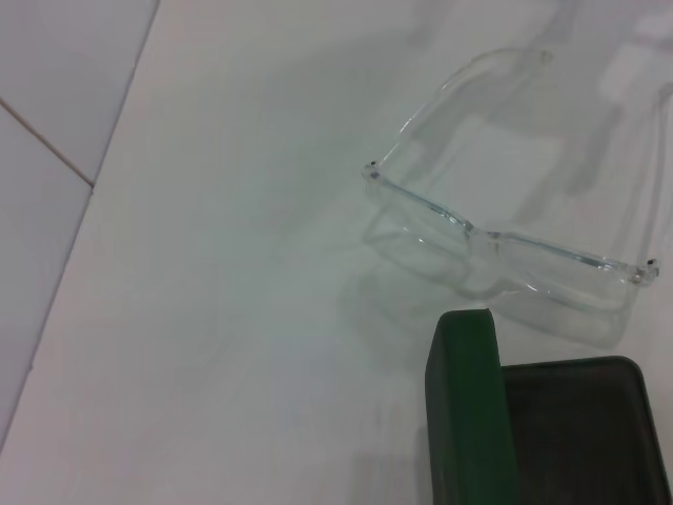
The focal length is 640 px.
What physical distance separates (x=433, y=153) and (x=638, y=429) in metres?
0.194

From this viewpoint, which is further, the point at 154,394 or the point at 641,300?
the point at 154,394

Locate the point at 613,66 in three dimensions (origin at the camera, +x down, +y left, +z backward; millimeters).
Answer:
(-108, -162, -369)

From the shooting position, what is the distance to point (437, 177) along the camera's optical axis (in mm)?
374

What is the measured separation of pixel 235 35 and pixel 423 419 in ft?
1.200

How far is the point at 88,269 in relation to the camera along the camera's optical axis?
17.45 inches

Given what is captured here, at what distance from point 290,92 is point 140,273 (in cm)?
16.8

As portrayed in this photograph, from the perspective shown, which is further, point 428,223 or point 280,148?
point 280,148

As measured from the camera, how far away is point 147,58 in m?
0.558

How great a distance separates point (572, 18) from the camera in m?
0.401

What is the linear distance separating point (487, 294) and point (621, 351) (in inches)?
2.63

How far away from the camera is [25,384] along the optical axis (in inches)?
16.01

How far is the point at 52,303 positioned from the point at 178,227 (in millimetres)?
98

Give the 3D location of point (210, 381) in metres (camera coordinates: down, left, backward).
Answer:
(0.070, 0.066, -0.358)

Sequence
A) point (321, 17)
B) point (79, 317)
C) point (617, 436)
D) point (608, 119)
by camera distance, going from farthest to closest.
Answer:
point (321, 17) → point (79, 317) → point (608, 119) → point (617, 436)

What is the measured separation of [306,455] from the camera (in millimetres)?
314

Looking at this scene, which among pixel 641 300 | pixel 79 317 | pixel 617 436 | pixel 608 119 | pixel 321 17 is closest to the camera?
pixel 617 436

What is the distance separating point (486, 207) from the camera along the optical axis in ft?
1.150

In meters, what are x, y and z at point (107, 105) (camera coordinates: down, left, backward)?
(-0.118, 0.175, -0.508)

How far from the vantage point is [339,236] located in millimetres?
379

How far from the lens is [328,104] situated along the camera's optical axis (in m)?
0.443

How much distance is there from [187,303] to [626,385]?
24.7 cm

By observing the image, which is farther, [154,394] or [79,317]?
[79,317]
